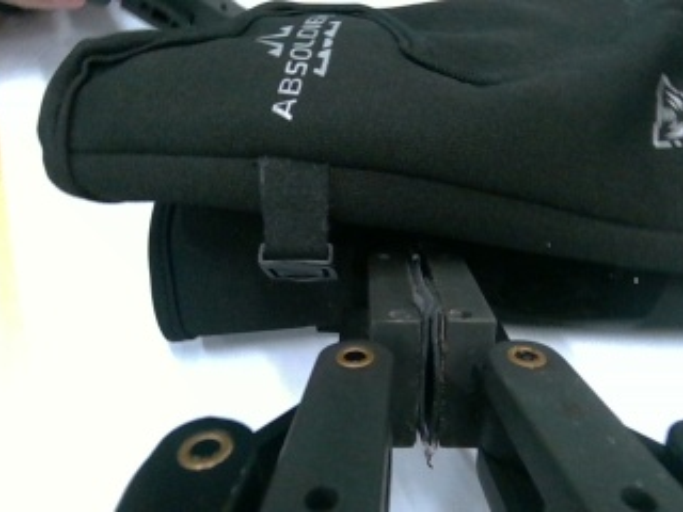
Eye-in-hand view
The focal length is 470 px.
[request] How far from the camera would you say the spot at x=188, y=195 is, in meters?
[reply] 0.087 meters.
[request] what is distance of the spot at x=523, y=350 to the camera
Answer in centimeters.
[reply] 7.0 centimeters from the camera.
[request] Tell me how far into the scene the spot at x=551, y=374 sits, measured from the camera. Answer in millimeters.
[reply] The spot at x=551, y=374 sits about 64 millimeters away.
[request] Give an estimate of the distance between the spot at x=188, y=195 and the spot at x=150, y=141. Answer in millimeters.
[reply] Around 12 millimeters, point to point.
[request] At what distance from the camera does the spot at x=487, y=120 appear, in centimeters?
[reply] That's 8.0 centimeters.
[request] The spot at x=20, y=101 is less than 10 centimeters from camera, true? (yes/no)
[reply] No.
